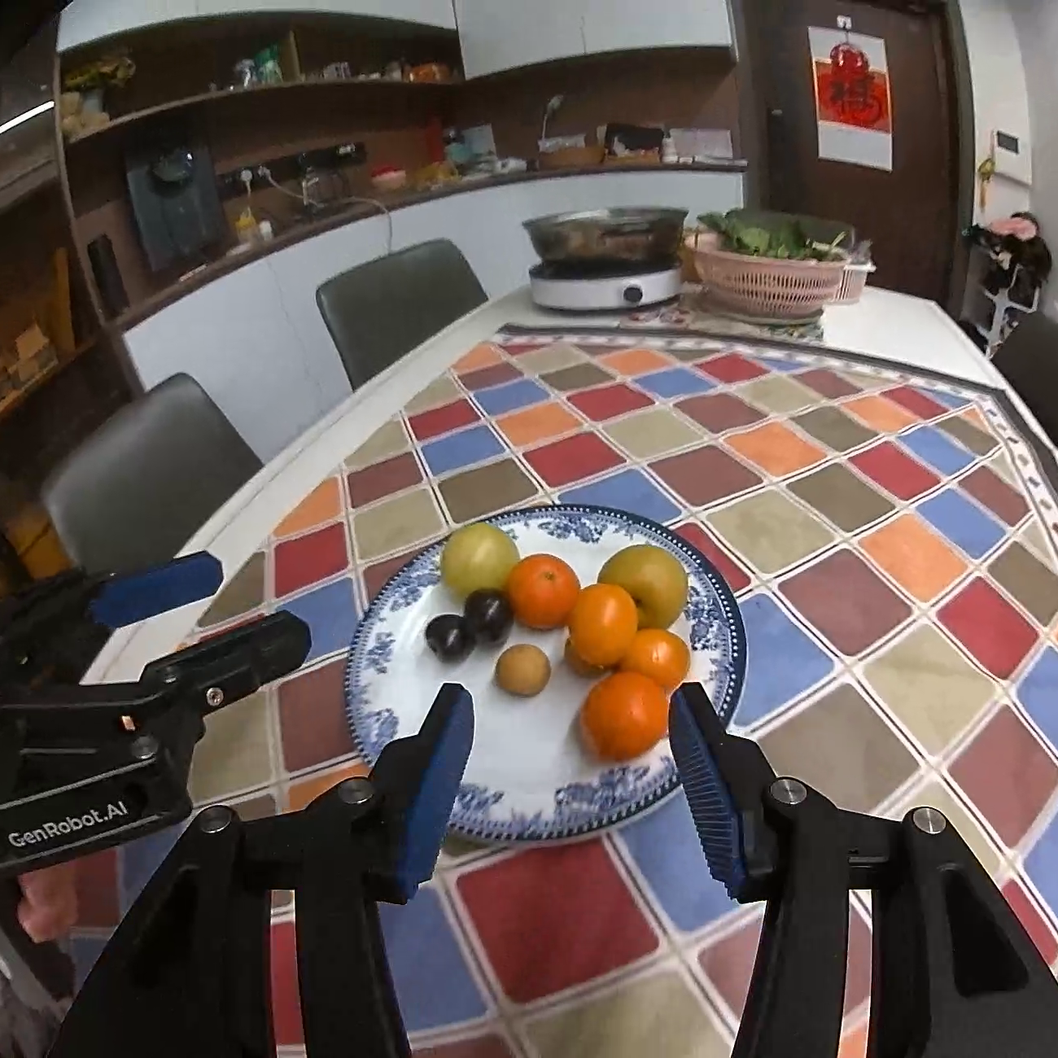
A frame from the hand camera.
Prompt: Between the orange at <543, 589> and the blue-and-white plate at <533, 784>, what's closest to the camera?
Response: blue-and-white plate

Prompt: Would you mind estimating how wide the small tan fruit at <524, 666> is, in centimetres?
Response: 2.7

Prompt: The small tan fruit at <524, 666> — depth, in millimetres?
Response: 241

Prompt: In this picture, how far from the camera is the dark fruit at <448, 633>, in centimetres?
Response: 26.1

